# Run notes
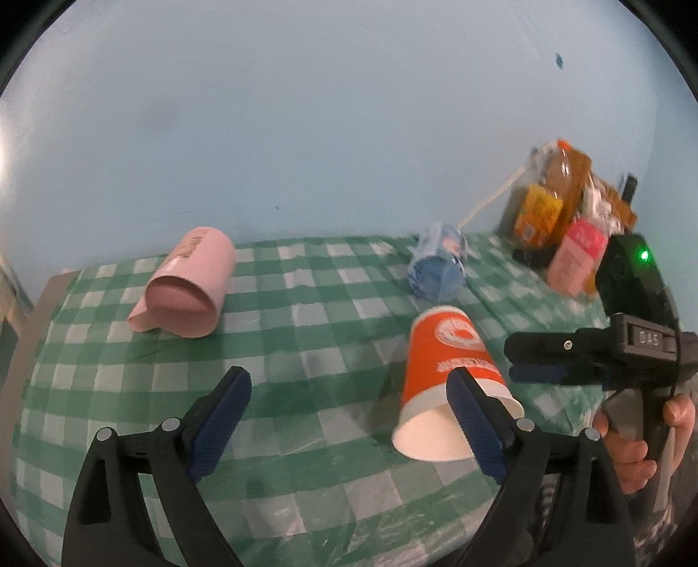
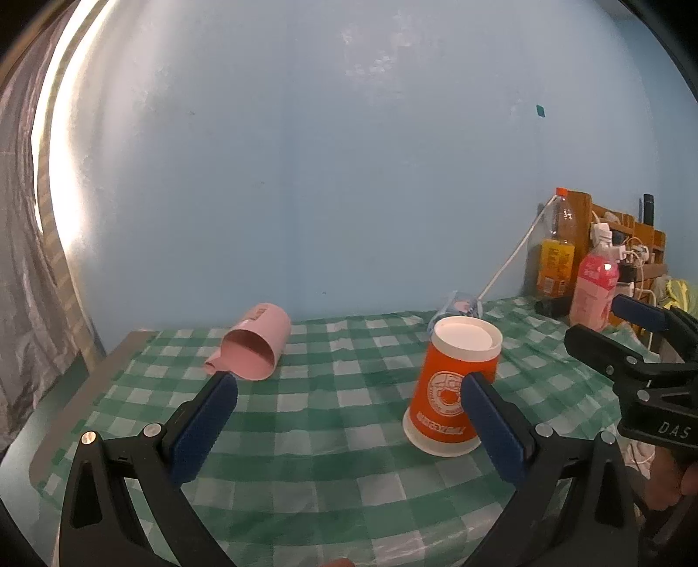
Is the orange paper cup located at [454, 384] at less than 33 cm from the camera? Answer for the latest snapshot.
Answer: Yes
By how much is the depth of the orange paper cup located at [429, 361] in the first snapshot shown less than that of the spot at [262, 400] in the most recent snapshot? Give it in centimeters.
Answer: 11.2 cm
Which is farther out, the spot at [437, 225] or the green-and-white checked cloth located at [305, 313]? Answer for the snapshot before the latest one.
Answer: The spot at [437, 225]
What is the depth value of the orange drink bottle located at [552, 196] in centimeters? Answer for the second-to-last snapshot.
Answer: Approx. 40.4 cm
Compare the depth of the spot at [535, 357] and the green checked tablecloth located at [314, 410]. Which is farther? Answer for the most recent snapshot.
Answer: The spot at [535, 357]
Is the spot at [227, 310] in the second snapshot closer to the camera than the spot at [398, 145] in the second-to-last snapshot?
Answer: No
